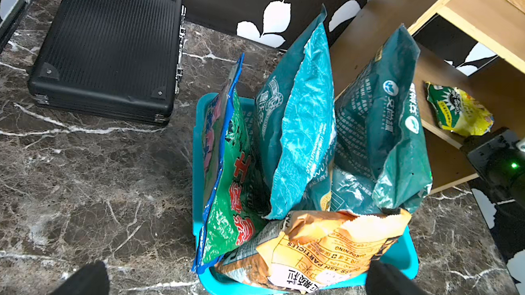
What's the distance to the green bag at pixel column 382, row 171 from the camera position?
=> About 10.0 in
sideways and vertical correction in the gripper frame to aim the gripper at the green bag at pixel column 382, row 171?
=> 5.4 in right, then 2.5 in down
